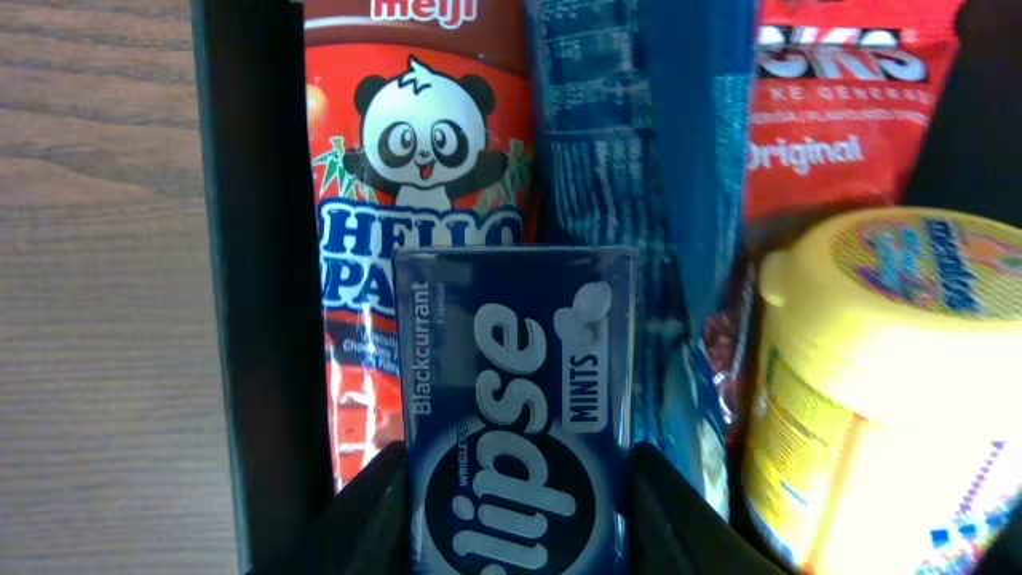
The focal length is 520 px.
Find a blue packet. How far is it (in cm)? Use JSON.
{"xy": [516, 313], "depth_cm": 7.5}
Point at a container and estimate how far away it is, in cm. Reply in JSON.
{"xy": [885, 460], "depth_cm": 10.2}
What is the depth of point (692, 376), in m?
0.104
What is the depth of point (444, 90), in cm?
11.4
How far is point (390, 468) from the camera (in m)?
0.082
